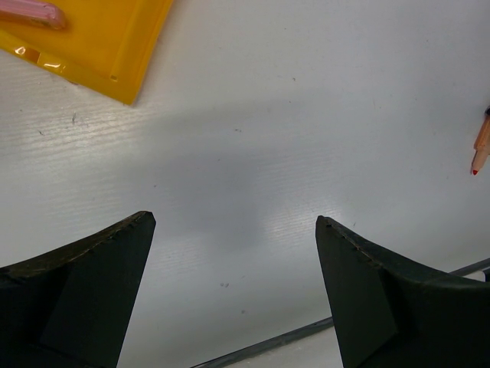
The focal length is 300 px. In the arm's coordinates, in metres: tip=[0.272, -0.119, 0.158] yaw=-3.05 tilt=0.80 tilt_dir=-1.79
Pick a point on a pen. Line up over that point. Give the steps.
Pen: at (482, 145)
Where the gripper would land: (192, 185)
Gap right in the picture ~ 0.376 m
Gap up in the picture ~ 0.042 m
Picture right, in the arm's axes = (cos(yaw), sin(yaw)) = (cos(-3.05), sin(-3.05)) = (-0.996, -0.091)
Picture up, in the arm's axes = (-sin(yaw), cos(yaw)) = (0.091, -0.996)
Move = gap right * picture right + gap up * picture up = 0.376 * (-0.996, -0.091) + 0.042 * (0.091, -0.996) = (-0.371, -0.076) m
Target = tip + move = (0.272, -0.119) + (-0.371, -0.076) = (-0.099, -0.195) m
Length of the move = sqrt((-0.371)**2 + (-0.076)**2) = 0.379 m
Already lined up (within 0.02 m)? 0.379 >= 0.02, so no
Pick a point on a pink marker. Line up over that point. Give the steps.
Pink marker: at (38, 13)
Where the gripper would land: (192, 185)
Gap right in the picture ~ -0.112 m
Gap up in the picture ~ 0.131 m
Picture right, in the arm's axes = (cos(yaw), sin(yaw)) = (cos(-3.05), sin(-3.05)) = (-0.996, -0.091)
Picture up, in the arm's axes = (-sin(yaw), cos(yaw)) = (0.091, -0.996)
Move = gap right * picture right + gap up * picture up = -0.112 * (-0.996, -0.091) + 0.131 * (0.091, -0.996) = (0.123, -0.120) m
Target = tip + move = (0.272, -0.119) + (0.123, -0.120) = (0.395, -0.239) m
Length of the move = sqrt(0.123**2 + (-0.120)**2) = 0.172 m
Already lined up (within 0.02 m)? 0.172 >= 0.02, so no
